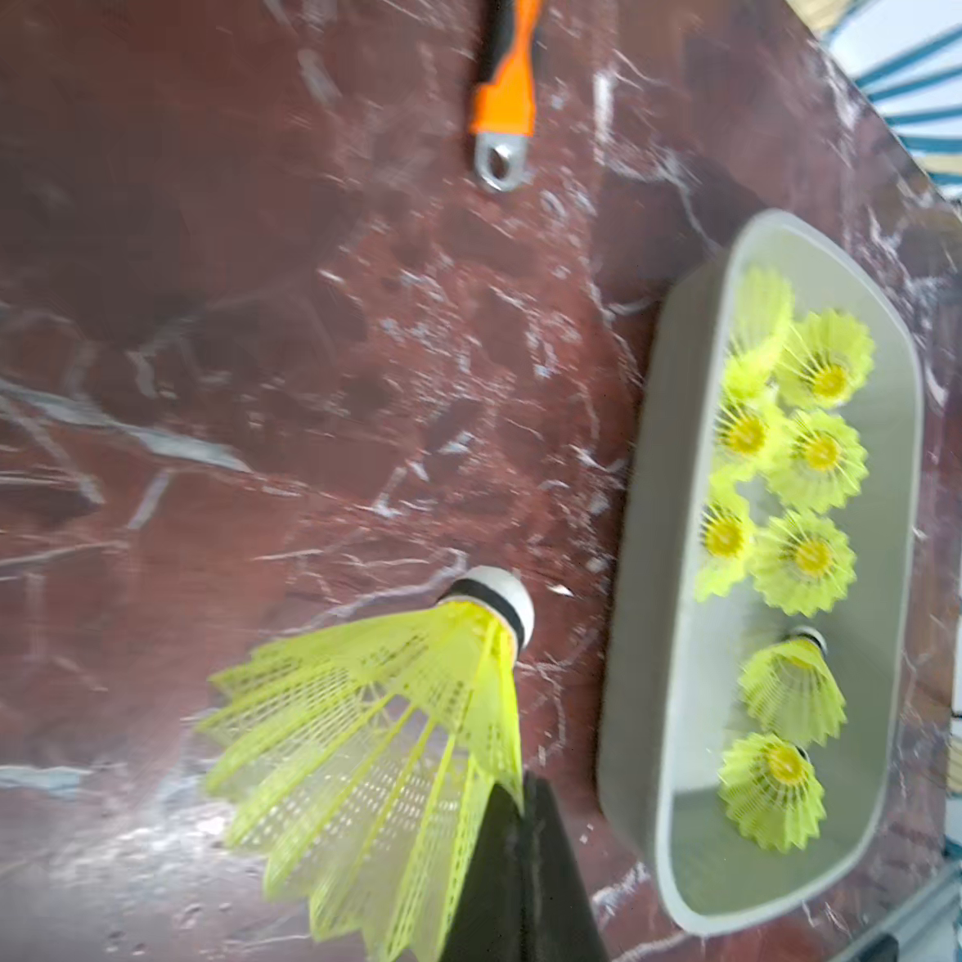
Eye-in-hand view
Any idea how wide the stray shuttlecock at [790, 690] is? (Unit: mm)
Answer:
59 mm
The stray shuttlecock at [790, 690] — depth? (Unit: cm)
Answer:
37.8 cm
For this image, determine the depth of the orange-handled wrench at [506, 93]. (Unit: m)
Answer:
0.244 m
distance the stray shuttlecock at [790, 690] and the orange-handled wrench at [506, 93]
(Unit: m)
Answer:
0.375 m
